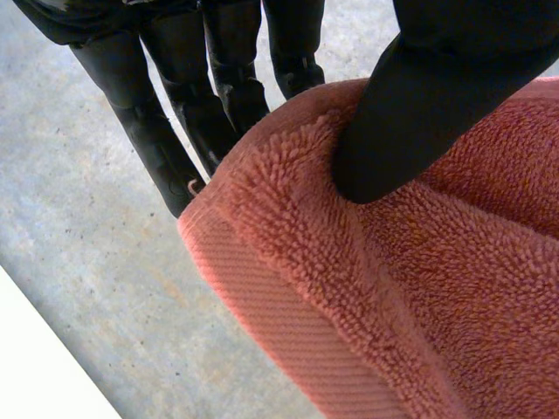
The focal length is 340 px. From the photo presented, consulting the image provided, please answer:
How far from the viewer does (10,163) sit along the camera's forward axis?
773mm

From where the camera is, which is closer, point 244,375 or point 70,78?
point 244,375

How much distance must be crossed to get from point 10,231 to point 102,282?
243 mm

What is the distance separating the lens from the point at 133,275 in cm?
70.0

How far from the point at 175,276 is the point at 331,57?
0.610 meters

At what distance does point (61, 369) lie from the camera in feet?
2.098

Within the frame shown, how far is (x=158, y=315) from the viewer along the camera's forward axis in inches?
26.71

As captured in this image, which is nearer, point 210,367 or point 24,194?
point 210,367

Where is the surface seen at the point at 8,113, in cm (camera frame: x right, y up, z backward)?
(-64.7, 23.7, -80.9)

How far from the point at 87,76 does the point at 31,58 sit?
162 millimetres

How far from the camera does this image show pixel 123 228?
2.380 ft

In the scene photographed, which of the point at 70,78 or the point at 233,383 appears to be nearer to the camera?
the point at 233,383

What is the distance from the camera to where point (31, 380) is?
611 millimetres

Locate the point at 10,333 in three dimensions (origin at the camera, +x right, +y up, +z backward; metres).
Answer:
(-0.509, -0.230, -0.642)

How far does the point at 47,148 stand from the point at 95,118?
12.8 cm

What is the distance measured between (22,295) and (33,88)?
19.49 inches

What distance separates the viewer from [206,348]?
2.166ft

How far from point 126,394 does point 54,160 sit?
1.741 ft

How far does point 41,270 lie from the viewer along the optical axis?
709 millimetres

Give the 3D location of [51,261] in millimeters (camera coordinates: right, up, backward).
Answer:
(-479, -103, -713)

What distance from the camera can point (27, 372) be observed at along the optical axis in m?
0.616
